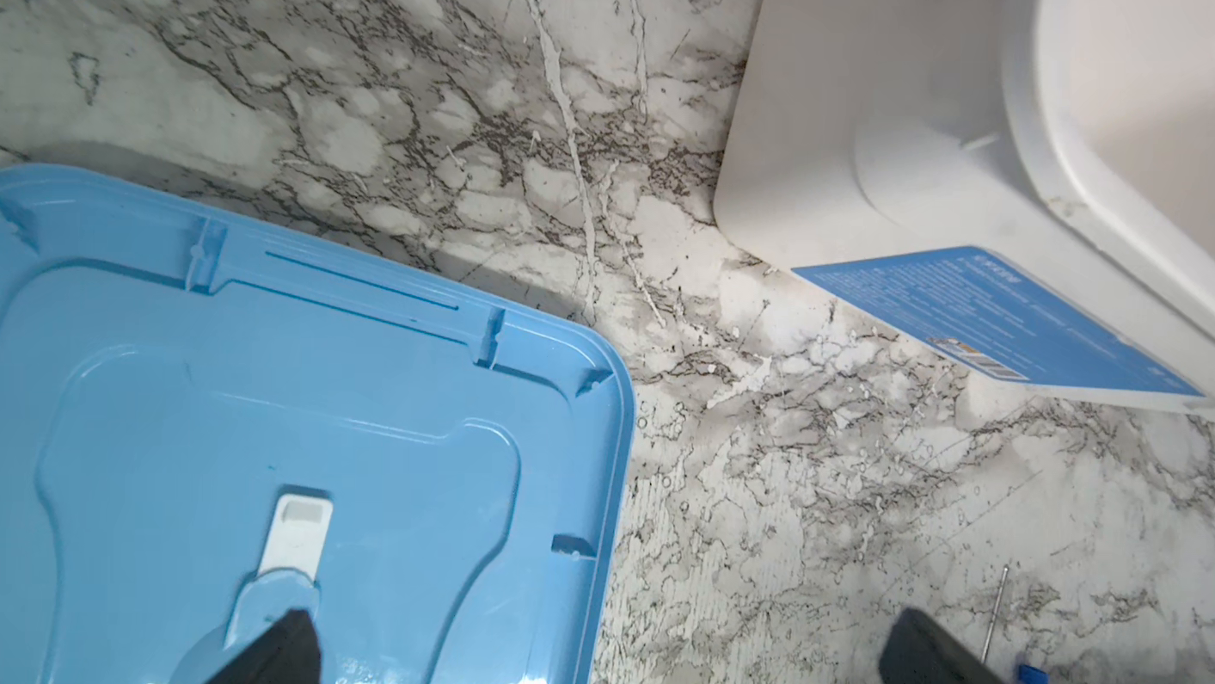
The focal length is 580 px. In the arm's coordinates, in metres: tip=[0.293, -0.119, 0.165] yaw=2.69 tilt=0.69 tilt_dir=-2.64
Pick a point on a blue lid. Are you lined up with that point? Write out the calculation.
Blue lid: pixel (165, 422)
Where the gripper would land if lowered vertically: (429, 483)
Gap right in the picture ≈ -0.087 m
Gap up in the picture ≈ 0.027 m
Picture right, in the arm's axes = (cos(yaw), sin(yaw)) = (cos(2.69), sin(2.69)) = (-0.900, 0.436)
Picture up, in the arm's axes = (-sin(yaw), cos(yaw)) = (-0.436, -0.900)
Move = gap right × picture right + gap up × picture up = -0.087 × (-0.900, 0.436) + 0.027 × (-0.436, -0.900) = (0.067, -0.062) m
New position = tip + move = (0.293, -0.119) + (0.067, -0.062) = (0.360, -0.181) m
Distance to move = √(0.067² + (-0.062)²) = 0.091 m
Lined up (within 0.02 m)? 0.091 ≥ 0.02, so no
